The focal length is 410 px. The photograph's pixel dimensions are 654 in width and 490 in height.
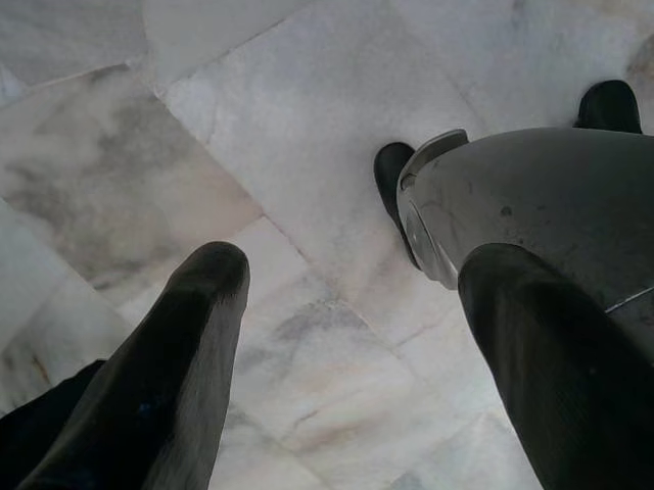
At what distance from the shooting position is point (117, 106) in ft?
1.831

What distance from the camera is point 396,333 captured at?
63.5cm

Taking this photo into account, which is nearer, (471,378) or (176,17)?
(176,17)

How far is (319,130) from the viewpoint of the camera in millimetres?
560

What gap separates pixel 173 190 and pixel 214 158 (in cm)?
7.4

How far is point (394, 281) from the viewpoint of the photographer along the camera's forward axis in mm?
614

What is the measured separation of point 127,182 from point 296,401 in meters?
0.429

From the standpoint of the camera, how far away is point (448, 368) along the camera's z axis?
2.122ft

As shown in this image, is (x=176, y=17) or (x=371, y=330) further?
(x=371, y=330)

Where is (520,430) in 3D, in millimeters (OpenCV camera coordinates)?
(37, 35, 80)

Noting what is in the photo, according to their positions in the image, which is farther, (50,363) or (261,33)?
(50,363)

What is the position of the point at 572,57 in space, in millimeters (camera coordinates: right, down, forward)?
(313, -248, 525)

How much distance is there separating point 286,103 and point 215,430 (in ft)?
1.728

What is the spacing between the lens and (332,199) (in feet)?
1.921

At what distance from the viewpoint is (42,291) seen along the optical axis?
0.652 meters

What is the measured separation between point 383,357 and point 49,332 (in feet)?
1.813

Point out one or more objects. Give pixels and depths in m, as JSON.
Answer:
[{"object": "pale marble floor", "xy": [257, 153], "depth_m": 0.571}]

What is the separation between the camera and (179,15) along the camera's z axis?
52.0 cm
